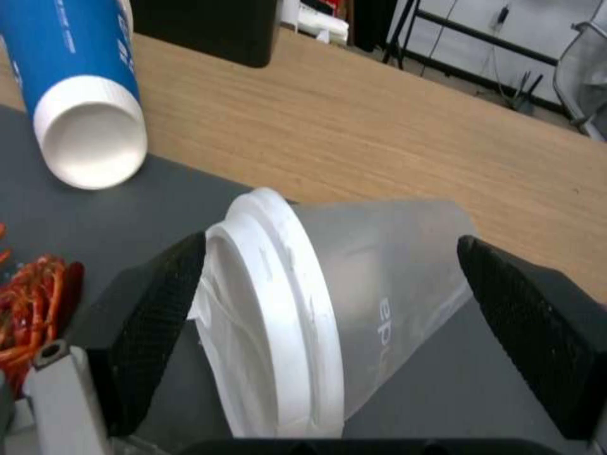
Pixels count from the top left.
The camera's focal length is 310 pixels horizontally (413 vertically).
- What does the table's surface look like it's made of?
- It looks like wood, or something with a wood-grain finish.
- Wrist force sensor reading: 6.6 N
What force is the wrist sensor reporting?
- The wrist sensor is reporting 6.6 N.
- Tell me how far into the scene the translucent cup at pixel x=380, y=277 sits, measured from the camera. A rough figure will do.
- 5 in
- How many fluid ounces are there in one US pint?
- There are 16 US fluid ounces in one US pint.
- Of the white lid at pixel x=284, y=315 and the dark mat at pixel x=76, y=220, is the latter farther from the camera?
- Yes
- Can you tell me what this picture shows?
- A translucent container with a white rim lies on its side on a dark mat between black gripper fingers, with a blue and white bottle and something red and orange nearby on a table.
